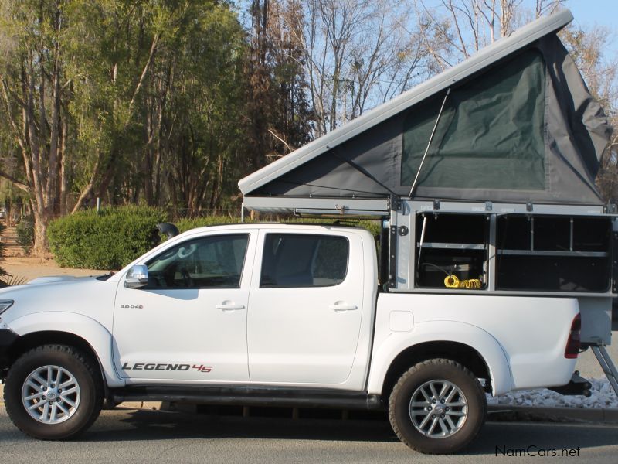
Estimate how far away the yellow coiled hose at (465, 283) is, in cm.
630.1
